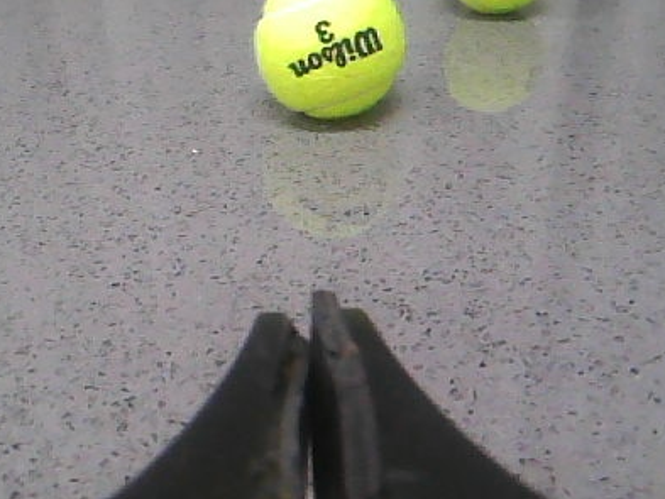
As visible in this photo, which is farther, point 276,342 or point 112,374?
point 112,374

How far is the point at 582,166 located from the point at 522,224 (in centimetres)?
5.5

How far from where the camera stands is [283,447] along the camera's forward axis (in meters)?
0.079

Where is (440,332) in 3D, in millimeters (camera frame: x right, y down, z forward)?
(32, 24, 250)

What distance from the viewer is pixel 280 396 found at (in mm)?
89

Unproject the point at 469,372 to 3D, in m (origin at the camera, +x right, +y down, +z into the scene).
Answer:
(0.038, 0.034, 0.236)

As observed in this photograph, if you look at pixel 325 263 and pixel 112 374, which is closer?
pixel 112 374

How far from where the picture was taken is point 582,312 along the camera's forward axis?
0.845ft

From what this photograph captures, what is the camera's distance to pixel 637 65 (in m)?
0.435

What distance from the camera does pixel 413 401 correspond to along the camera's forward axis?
0.290ft

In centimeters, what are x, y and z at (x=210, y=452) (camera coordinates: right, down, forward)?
(-1.1, 1.8, 7.7)

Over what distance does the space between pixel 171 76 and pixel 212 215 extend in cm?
15.2

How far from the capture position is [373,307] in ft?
0.855

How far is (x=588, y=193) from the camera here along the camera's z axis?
1.050 feet

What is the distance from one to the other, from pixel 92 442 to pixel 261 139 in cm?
18.0

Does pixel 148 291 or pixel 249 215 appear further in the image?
pixel 249 215

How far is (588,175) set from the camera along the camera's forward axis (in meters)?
0.333

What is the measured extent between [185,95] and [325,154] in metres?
0.099

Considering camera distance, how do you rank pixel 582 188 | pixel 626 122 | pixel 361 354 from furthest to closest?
pixel 626 122, pixel 582 188, pixel 361 354

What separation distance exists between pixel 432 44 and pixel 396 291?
0.244 metres

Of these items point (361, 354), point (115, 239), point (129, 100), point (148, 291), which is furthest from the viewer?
point (129, 100)

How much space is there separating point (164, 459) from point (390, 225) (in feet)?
0.751

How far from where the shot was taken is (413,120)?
0.379m
